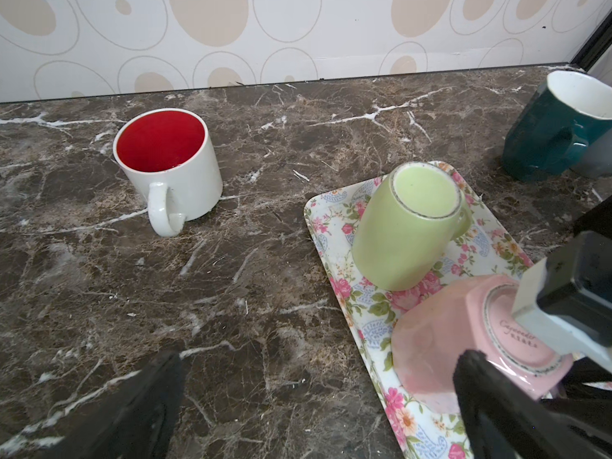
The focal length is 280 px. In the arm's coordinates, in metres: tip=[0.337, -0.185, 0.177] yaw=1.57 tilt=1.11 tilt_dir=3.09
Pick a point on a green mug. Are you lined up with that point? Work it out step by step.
Green mug: at (405, 228)
Going straight down, the gripper lands at: (299, 405)
Gap right in the picture ≈ 0.075 m
Gap up in the picture ≈ 0.100 m
Picture right, in the arm's axes = (cos(yaw), sin(yaw)) = (cos(1.57), sin(1.57)) = (0.001, 1.000)
Picture up, in the arm's axes = (-sin(yaw), cos(yaw)) = (-1.000, 0.001)
Move = gap right * picture right + gap up * picture up = 0.075 * (0.001, 1.000) + 0.100 * (-1.000, 0.001) = (-0.100, 0.075) m
Goal = tip + move = (0.337, -0.185) + (-0.100, 0.075) = (0.237, -0.110) m
Distance to move = sqrt((-0.100)^2 + 0.075^2) = 0.125 m
Lined up (within 0.02 m)? 0.125 >= 0.02, so no
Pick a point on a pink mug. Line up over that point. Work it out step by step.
Pink mug: at (439, 340)
Going straight down, the gripper lands at: (299, 405)
Gap right in the picture ≈ 0.089 m
Gap up in the picture ≈ 0.028 m
Picture right, in the arm's axes = (cos(yaw), sin(yaw)) = (cos(1.57), sin(1.57)) = (0.001, 1.000)
Picture up, in the arm's axes = (-sin(yaw), cos(yaw)) = (-1.000, 0.001)
Move = gap right * picture right + gap up * picture up = 0.089 * (0.001, 1.000) + 0.028 * (-1.000, 0.001) = (-0.028, 0.089) m
Goal = tip + move = (0.337, -0.185) + (-0.028, 0.089) = (0.309, -0.096) m
Distance to move = sqrt((-0.028)^2 + 0.089^2) = 0.093 m
Lined up before the move (within 0.02 m)? 0.093 >= 0.02, so no
